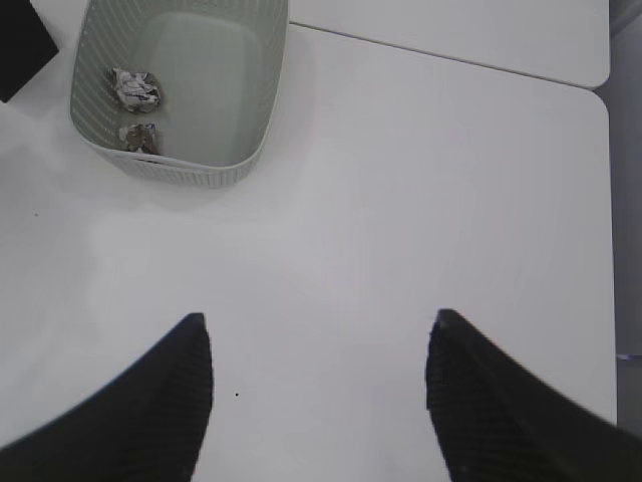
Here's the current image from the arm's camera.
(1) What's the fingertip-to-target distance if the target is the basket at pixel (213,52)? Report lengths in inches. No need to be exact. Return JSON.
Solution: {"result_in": 17}
